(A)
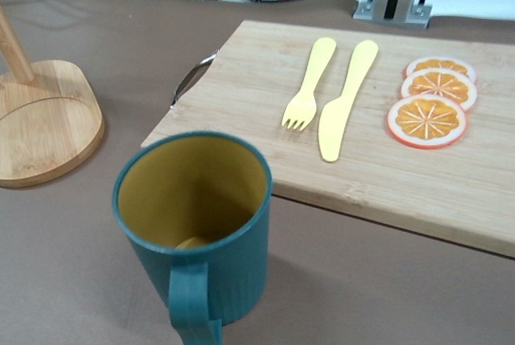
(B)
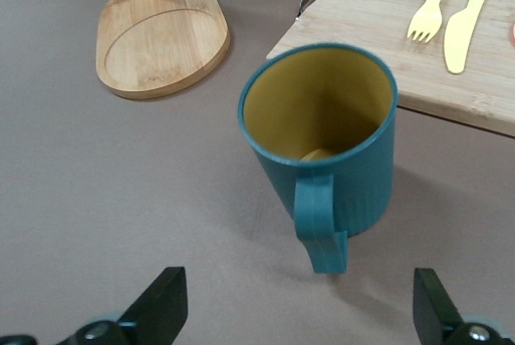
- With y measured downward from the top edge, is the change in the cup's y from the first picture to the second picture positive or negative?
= negative
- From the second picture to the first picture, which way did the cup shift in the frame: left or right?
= left
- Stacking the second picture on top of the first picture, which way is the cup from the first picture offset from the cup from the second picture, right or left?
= left
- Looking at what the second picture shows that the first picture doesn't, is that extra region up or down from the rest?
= down
